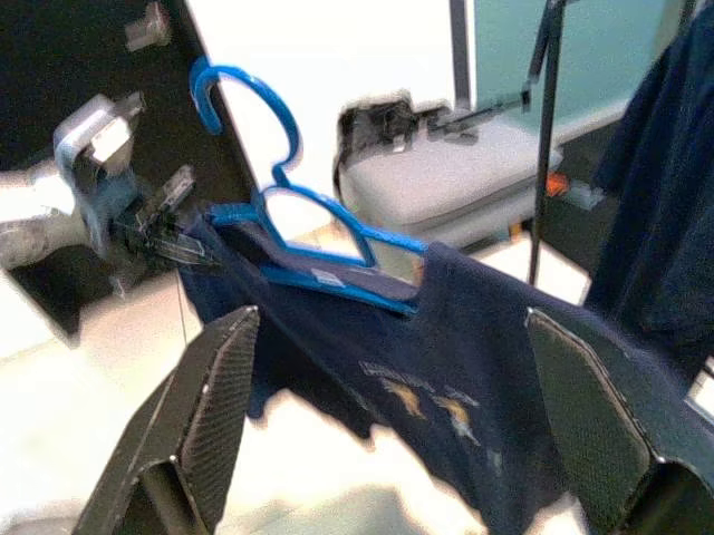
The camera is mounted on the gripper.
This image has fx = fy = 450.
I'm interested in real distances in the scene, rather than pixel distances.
Pixel (x=638, y=129) is how far from pixel (x=95, y=243)? -> ~70.2 cm
Quick one: depth of pixel (x=638, y=129)? -> ~64.5 cm
Tell me the distance between the camera and pixel (x=181, y=274). -> ~36.8 cm
